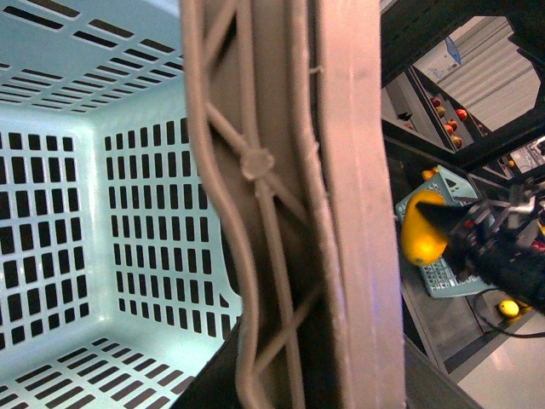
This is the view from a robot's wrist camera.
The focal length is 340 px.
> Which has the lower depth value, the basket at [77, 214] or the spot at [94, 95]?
spot at [94, 95]
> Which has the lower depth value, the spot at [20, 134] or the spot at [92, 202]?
spot at [20, 134]
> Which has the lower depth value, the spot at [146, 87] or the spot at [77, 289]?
spot at [146, 87]
